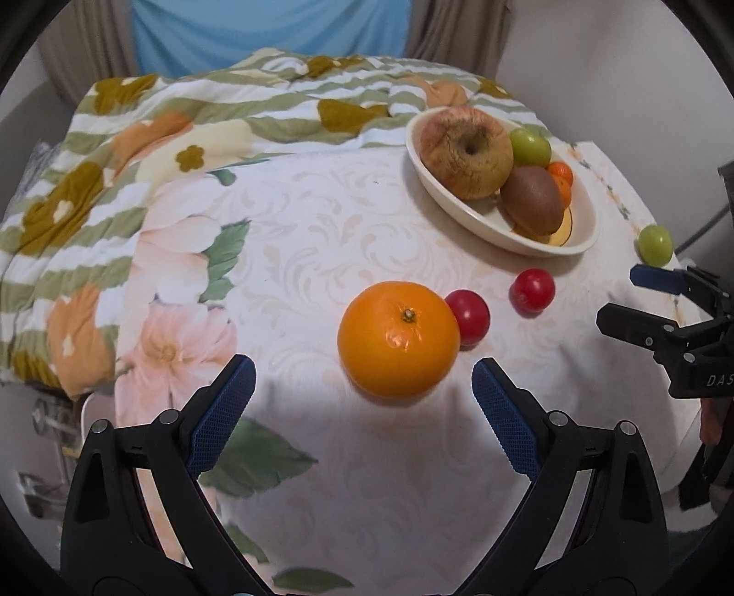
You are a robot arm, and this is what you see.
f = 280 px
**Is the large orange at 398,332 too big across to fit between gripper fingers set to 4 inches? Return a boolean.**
false

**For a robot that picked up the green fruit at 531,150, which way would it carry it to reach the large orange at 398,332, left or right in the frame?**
left

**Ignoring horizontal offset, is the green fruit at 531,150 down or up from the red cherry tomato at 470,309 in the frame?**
up

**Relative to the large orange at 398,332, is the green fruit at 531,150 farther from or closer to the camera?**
farther

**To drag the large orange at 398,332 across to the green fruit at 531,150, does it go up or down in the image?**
up

